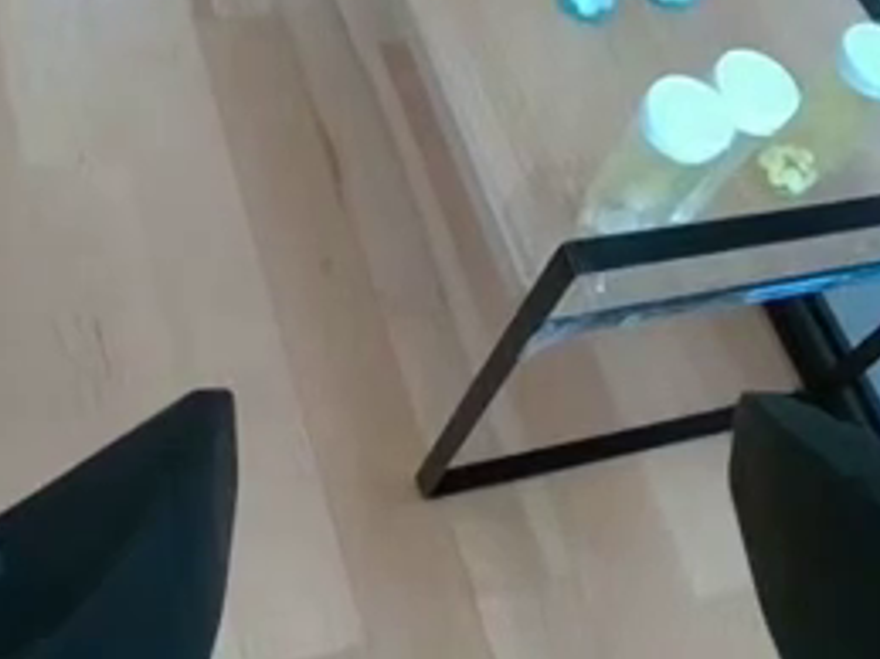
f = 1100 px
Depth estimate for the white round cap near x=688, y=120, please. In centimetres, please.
The camera is 31.1 cm from the white round cap near x=688, y=120.

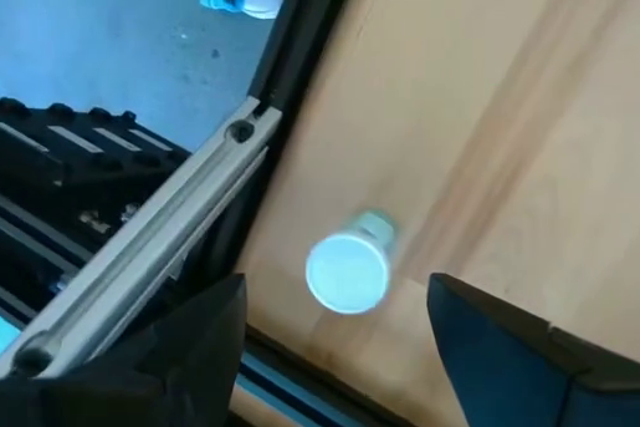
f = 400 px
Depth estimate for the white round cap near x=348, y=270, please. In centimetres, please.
The camera is 13.2 cm from the white round cap near x=348, y=270.

